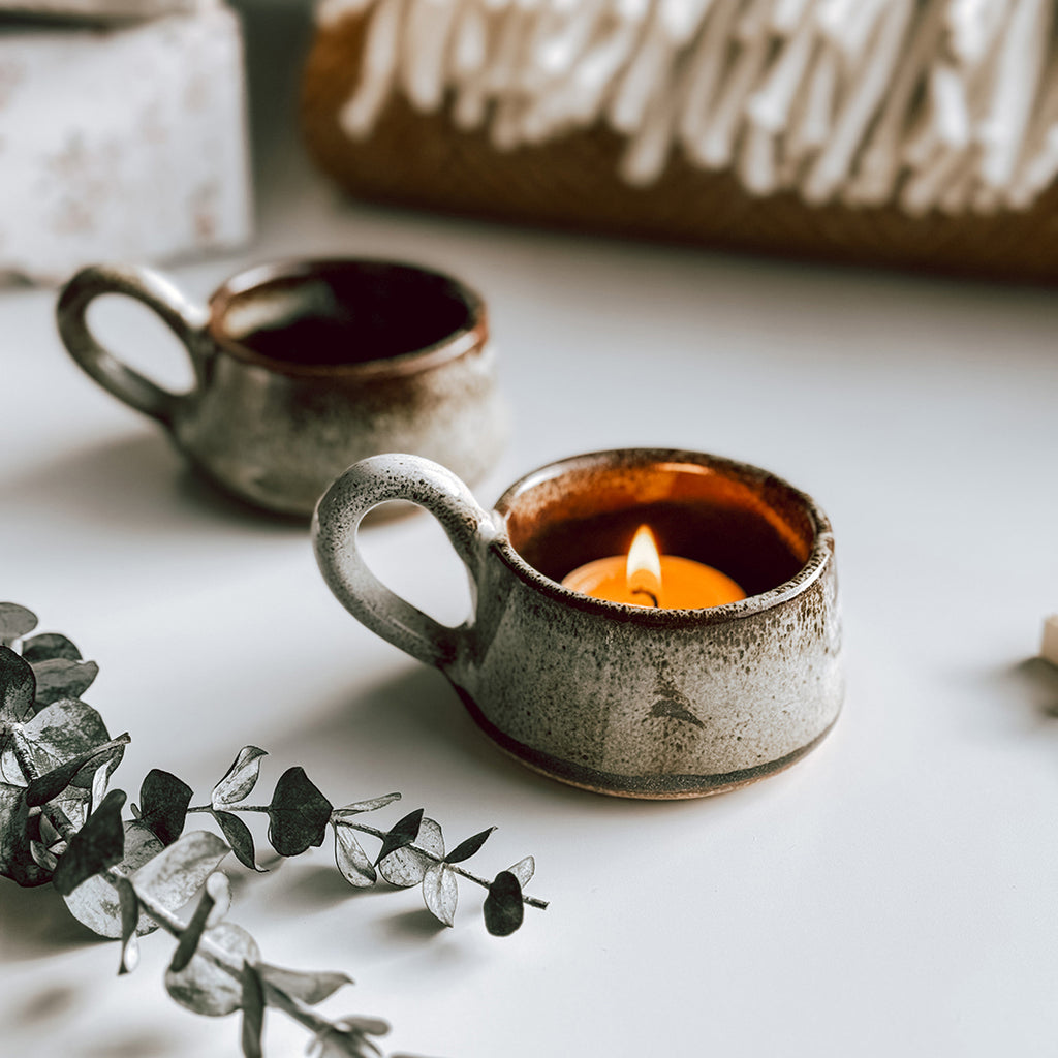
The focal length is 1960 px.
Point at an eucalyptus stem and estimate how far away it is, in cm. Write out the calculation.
Position in the image: (381, 836)
Opposite edges: (190, 807), (546, 902)
Apparent size = sqrt((546 - 190)^2 + (902 - 807)^2) = 368 px
True size: about 7.1 cm
Depth = focal length * true size / apparent size = 1960 * 7.1 / 368 = 37.8 cm
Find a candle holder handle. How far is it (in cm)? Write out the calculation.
Position in the image: (356, 570)
Opposite edges: (382, 456), (413, 657)
Apparent size = sqrt((413 - 382)^2 + (657 - 456)^2) = 203 px
True size: about 4.2 cm
Depth = focal length * true size / apparent size = 1960 * 4.2 / 203 = 40.6 cm
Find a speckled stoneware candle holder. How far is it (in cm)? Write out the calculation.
Position in the image: (618, 652)
Opposite edges: (313, 533), (842, 681)
Apparent size = sqrt((842 - 313)^2 + (681 - 533)^2) = 549 px
True size: about 11.2 cm
Depth = focal length * true size / apparent size = 1960 * 11.2 / 549 = 40.0 cm
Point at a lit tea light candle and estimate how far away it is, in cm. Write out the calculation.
Position in the image: (653, 579)
Opposite edges: (568, 574), (744, 591)
Apparent size = sqrt((744 - 568)^2 + (591 - 574)^2) = 177 px
True size: about 3.9 cm
Depth = focal length * true size / apparent size = 1960 * 3.9 / 177 = 43.2 cm
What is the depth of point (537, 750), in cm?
40.3
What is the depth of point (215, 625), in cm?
46.8
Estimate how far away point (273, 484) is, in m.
0.497
